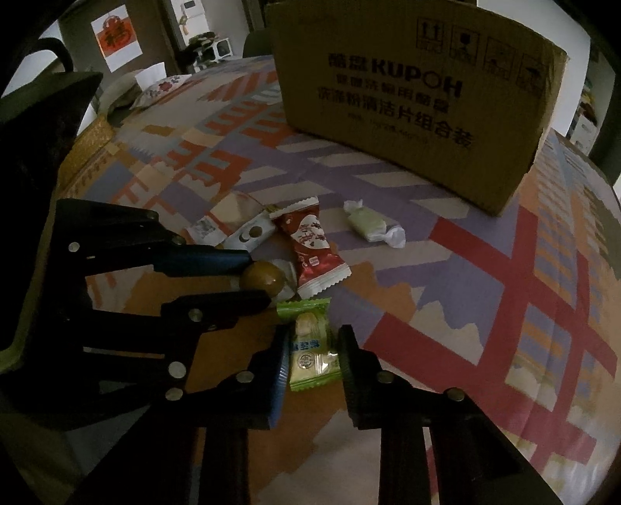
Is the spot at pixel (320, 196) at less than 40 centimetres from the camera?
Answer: yes
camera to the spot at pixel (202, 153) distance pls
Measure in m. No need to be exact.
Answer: 0.25 metres
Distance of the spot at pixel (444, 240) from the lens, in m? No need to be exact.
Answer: 0.15 metres
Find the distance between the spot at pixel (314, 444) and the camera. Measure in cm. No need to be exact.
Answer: 10 centimetres
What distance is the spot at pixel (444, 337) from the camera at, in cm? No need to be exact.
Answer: 12 centimetres
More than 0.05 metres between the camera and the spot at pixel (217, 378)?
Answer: yes
